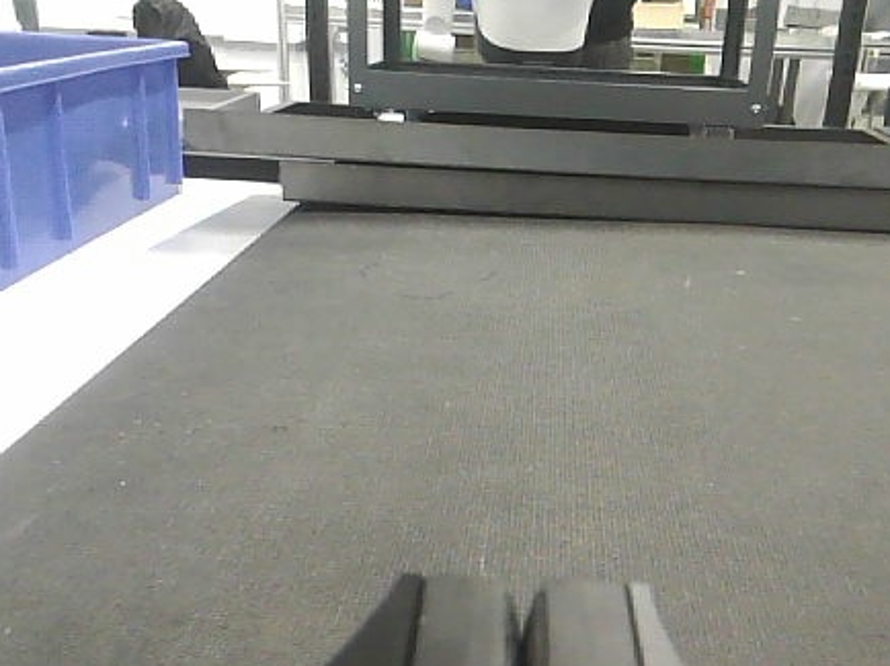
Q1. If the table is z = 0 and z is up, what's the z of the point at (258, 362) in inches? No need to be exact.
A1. around 0 inches

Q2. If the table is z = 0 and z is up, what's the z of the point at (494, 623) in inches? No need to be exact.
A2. around 6 inches

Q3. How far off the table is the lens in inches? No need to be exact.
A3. around 8 inches

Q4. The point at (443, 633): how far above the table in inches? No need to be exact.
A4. around 6 inches

